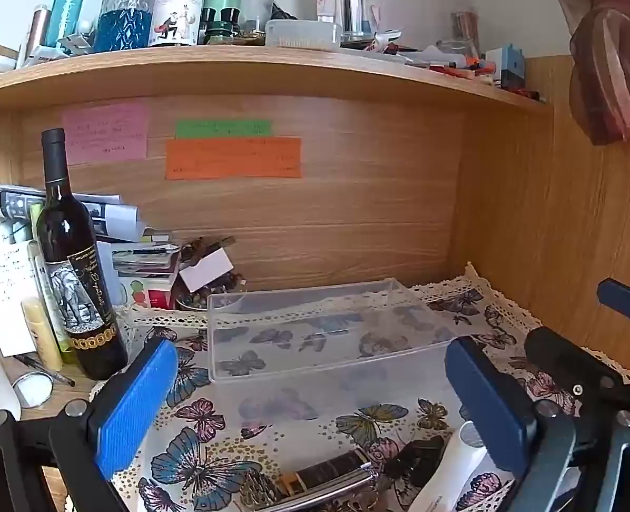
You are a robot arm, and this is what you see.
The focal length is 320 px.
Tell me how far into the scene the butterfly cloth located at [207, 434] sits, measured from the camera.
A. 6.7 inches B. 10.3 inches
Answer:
B
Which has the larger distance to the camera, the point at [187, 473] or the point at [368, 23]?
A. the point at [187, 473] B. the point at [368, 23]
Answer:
B
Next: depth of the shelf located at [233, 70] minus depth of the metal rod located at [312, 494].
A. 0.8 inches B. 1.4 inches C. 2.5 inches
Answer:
C
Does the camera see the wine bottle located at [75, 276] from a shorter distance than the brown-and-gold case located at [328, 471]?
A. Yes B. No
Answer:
B
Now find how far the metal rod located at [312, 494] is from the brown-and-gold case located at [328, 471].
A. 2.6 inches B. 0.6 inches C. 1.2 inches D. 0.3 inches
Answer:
C
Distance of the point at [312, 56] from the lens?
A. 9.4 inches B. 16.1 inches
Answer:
A
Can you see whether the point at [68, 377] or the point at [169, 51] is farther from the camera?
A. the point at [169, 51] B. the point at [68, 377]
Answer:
B
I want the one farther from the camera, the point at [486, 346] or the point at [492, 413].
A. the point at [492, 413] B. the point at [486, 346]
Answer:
B
